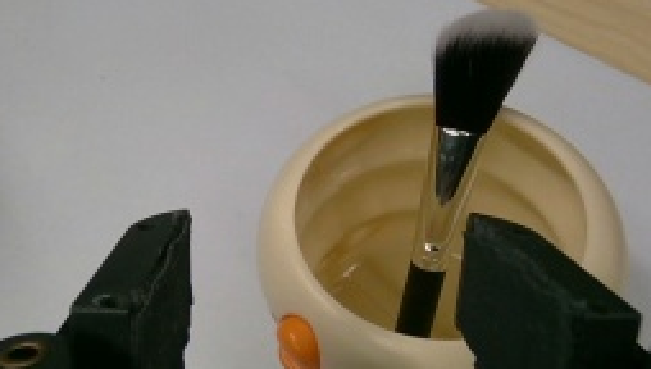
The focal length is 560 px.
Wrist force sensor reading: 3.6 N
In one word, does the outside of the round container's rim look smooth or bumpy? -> Smooth
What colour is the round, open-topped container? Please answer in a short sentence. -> The container is cream coloured.
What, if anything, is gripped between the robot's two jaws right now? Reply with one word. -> Nothing
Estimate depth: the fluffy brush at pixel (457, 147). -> 7 inches
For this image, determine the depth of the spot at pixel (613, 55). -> 14 inches
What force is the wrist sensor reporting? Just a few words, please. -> 3.6 N
